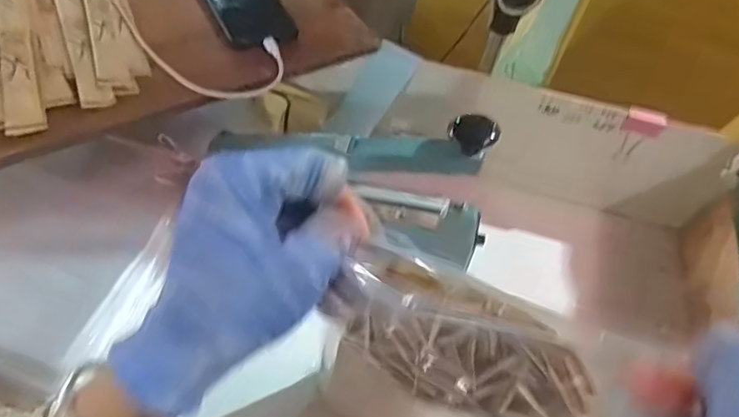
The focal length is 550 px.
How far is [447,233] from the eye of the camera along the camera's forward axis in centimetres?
58.8

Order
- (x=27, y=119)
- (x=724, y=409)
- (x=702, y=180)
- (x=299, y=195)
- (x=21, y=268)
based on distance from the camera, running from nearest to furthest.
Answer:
(x=724, y=409)
(x=299, y=195)
(x=27, y=119)
(x=21, y=268)
(x=702, y=180)

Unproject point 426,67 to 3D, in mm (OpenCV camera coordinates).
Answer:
(63, -159, 657)

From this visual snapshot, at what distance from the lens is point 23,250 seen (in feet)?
1.79

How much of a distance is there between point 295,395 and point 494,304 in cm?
27.5

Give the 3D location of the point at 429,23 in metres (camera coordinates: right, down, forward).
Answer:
(0.164, -0.513, 1.623)

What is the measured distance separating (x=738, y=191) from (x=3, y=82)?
29.37 inches

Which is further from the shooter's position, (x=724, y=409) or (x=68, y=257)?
(x=68, y=257)

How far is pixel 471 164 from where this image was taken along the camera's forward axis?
532mm

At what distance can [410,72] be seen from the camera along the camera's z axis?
2.157 ft

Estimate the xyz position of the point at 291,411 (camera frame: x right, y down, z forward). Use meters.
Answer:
(-0.074, 0.190, 0.490)

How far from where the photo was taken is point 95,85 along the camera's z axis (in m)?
0.51

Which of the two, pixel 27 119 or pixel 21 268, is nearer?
pixel 27 119

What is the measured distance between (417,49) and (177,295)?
1.58 meters

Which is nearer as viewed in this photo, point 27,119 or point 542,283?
point 27,119

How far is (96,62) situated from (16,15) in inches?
4.40

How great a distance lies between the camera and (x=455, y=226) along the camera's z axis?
1.927ft

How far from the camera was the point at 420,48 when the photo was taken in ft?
5.52

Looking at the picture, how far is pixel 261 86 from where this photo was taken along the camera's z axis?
562 millimetres

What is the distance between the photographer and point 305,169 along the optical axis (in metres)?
0.23

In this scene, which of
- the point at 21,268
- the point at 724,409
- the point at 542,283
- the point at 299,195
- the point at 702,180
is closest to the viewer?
the point at 724,409

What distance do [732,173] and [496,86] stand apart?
0.887 feet
